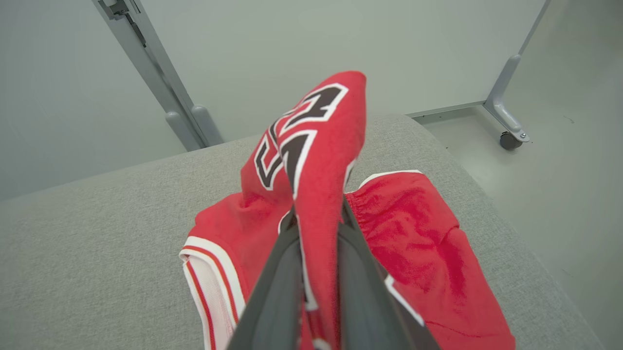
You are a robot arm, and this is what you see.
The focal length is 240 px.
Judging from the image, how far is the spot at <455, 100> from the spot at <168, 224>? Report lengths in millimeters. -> 962 mm
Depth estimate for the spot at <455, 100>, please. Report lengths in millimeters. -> 861 mm
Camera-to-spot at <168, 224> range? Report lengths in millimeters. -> 270 mm
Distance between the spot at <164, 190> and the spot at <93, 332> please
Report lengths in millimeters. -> 159 mm
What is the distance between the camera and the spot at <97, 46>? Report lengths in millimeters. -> 485 mm
